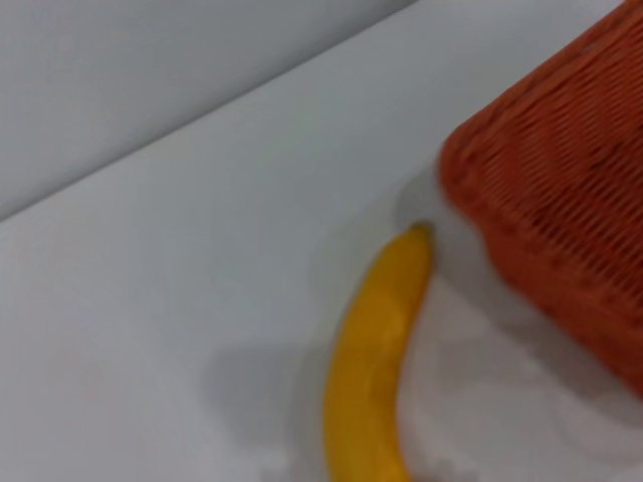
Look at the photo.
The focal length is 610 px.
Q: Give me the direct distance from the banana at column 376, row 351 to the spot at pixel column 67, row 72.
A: 0.263 m
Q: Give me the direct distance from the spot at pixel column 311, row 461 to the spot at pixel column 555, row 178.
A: 0.219 m
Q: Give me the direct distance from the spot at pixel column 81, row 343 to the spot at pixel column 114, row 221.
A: 0.088 m
